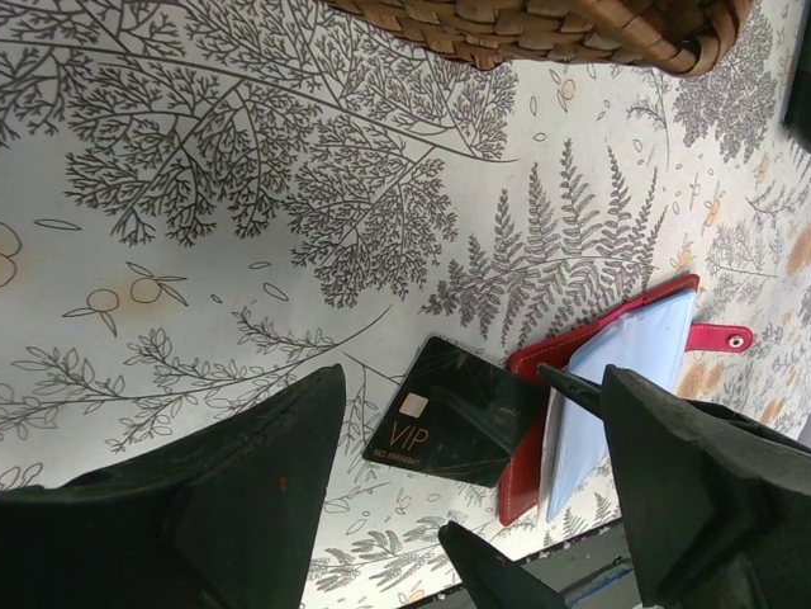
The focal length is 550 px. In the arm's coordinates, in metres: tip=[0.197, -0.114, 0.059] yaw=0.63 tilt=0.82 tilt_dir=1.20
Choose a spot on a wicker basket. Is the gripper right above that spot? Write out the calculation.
Wicker basket: at (605, 37)
Where the gripper would land: (373, 314)
Offset right in the image ≈ 0.013 m
Offset up in the image ≈ 0.084 m
Image right, in the arm's axes = (cos(yaw), sin(yaw)) = (cos(0.63), sin(0.63)) = (0.808, 0.589)
Image up, in the arm's axes = (-sin(yaw), cos(yaw)) = (-0.589, 0.808)
Move = offset right × image right + offset up × image up = 0.013 × (0.808, 0.589) + 0.084 × (-0.589, 0.808) = (-0.039, 0.076) m
Target = tip + move = (0.197, -0.114) + (-0.039, 0.076) = (0.158, -0.038) m
Distance to move = √((-0.039)² + 0.076²) = 0.085 m
Lined up (within 0.02 m)? 0.085 ≥ 0.02, so no
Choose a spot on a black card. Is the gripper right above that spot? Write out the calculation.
Black card: at (463, 411)
Where the gripper would land: (373, 314)
Offset right in the image ≈ 0.037 m
Offset up in the image ≈ -0.058 m
Image right, in the arm's axes = (cos(yaw), sin(yaw)) = (cos(0.63), sin(0.63)) = (0.808, 0.589)
Image up, in the arm's axes = (-sin(yaw), cos(yaw)) = (-0.589, 0.808)
Move = offset right × image right + offset up × image up = 0.037 × (0.808, 0.589) + (-0.058) × (-0.589, 0.808) = (0.064, -0.025) m
Target = tip + move = (0.197, -0.114) + (0.064, -0.025) = (0.261, -0.139) m
Distance to move = √(0.064² + (-0.025)²) = 0.069 m
Lined up (within 0.02 m)? 0.069 ≥ 0.02, so no
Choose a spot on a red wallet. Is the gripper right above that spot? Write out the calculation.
Red wallet: at (714, 336)
Where the gripper would land: (373, 314)
Offset right in the image ≈ 0.263 m
Offset up in the image ≈ -0.104 m
Image right, in the arm's axes = (cos(yaw), sin(yaw)) = (cos(0.63), sin(0.63)) = (0.808, 0.589)
Image up, in the arm's axes = (-sin(yaw), cos(yaw)) = (-0.589, 0.808)
Move = offset right × image right + offset up × image up = 0.263 × (0.808, 0.589) + (-0.104) × (-0.589, 0.808) = (0.274, 0.071) m
Target = tip + move = (0.197, -0.114) + (0.274, 0.071) = (0.471, -0.043) m
Distance to move = √(0.274² + 0.071²) = 0.283 m
Lined up (within 0.02 m)? 0.283 ≥ 0.02, so no
